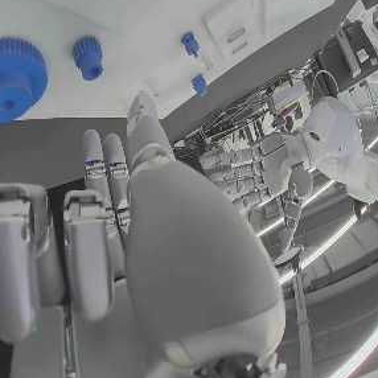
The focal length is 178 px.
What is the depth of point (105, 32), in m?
0.114
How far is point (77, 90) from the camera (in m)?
0.157
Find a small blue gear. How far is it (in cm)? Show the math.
Position in the image: (90, 53)
Endpoints: (87, 36), (87, 80)
Size in pixels = 80 − 36 = 44 px
Real size ≈ 2.7 cm
Depth = focal length × real size / size in pixels = 178 × 2.7 / 44 = 10.9 cm
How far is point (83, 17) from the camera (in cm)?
9.2
